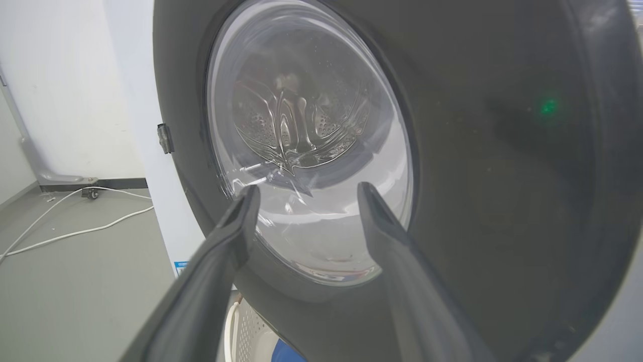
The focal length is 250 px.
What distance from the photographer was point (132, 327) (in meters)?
0.56

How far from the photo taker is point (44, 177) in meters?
0.93

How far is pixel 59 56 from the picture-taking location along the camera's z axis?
78.2 centimetres

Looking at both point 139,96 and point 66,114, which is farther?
point 66,114

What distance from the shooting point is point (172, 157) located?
407 millimetres

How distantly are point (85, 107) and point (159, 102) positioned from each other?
81.0cm

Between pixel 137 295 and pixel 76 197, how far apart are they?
0.66 m

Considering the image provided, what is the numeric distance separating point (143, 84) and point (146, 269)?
572mm

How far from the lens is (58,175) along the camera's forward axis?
96.1cm

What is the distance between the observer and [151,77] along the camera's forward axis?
0.37m

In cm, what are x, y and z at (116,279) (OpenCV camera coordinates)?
(-55.8, 29.0, 66.5)

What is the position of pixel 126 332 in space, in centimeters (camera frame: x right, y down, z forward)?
(-43.9, 36.1, 54.6)

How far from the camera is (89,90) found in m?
0.85

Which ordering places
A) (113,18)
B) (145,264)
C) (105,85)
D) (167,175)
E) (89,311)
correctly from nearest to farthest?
1. (113,18)
2. (167,175)
3. (89,311)
4. (145,264)
5. (105,85)

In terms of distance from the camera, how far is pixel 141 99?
1.248 ft

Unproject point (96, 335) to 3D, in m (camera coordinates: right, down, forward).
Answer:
(-0.504, 0.365, 0.533)

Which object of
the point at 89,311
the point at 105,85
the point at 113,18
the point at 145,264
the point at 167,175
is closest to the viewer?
the point at 113,18

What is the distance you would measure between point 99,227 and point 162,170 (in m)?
0.66

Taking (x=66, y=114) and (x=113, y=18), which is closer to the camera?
(x=113, y=18)

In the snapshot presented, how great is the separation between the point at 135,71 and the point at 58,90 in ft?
2.64

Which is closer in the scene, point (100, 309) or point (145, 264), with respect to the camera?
point (100, 309)

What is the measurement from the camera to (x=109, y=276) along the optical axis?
2.207 ft

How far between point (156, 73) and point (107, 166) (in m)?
0.92
